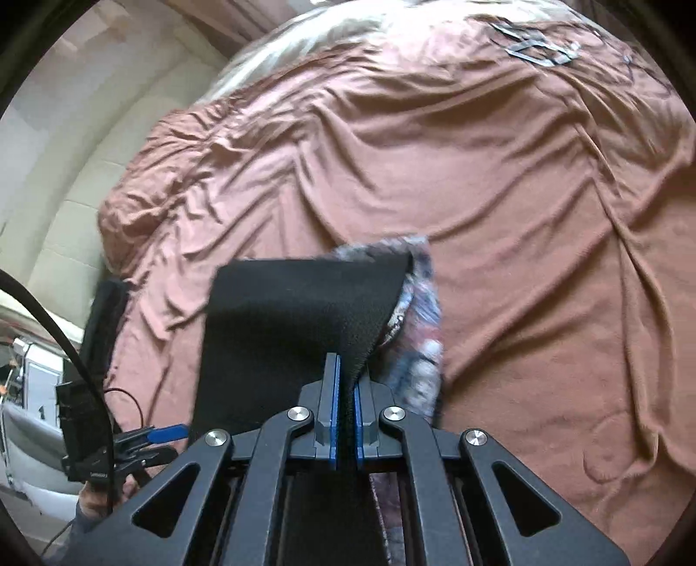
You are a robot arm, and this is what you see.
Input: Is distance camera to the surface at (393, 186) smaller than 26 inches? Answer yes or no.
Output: yes
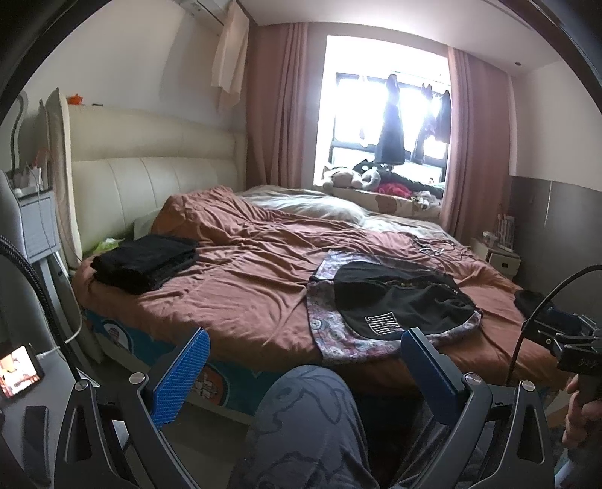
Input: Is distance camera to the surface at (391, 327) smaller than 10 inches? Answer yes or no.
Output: no
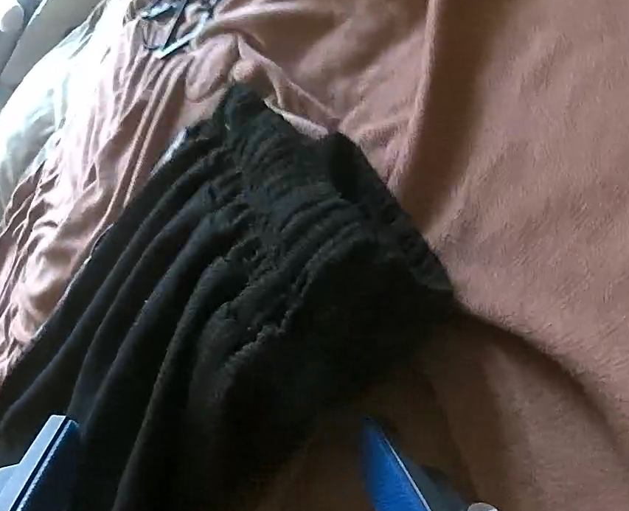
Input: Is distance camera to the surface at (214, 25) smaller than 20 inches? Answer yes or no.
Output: yes
